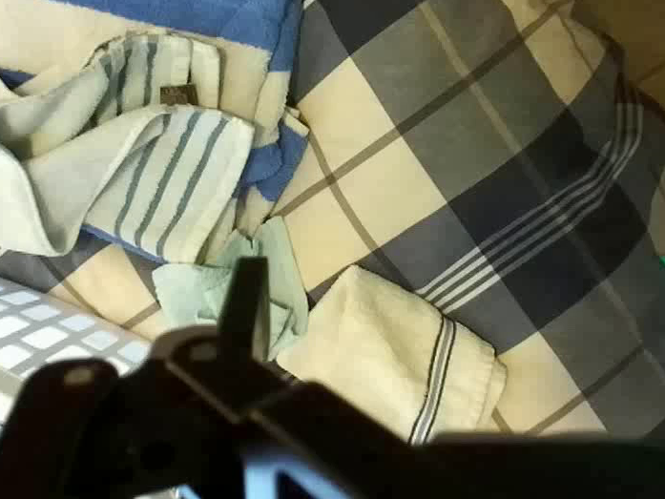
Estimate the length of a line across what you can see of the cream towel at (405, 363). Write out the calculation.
True size: about 19.8 cm
Edges: (313, 310), (495, 416)
Size in pixels = sqrt((495 - 313)^2 + (416 - 310)^2) = 211 px
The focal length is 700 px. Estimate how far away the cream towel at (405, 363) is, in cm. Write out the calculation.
Depth = focal length * true size / size in pixels = 700 * 19.8 / 211 = 65.7 cm
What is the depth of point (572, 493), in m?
0.087
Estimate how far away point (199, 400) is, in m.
0.105
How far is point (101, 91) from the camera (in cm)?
59.3
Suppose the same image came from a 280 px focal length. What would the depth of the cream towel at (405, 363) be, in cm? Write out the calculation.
Depth = focal length * true size / size in pixels = 280 * 19.8 / 211 = 26.3 cm
